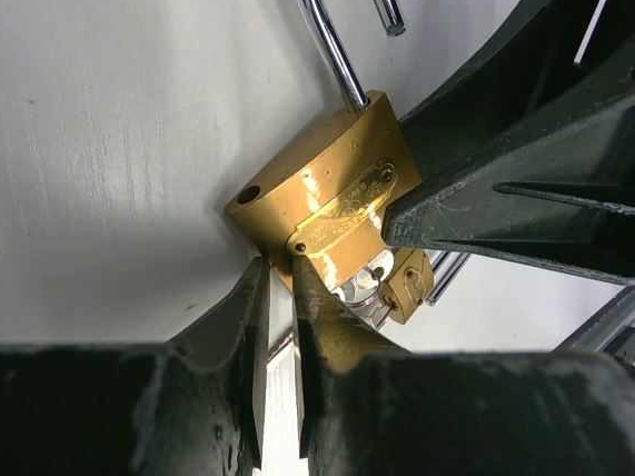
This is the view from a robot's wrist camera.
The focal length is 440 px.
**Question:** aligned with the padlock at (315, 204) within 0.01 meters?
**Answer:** Nope

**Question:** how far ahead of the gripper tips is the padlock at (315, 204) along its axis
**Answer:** 11 millimeters

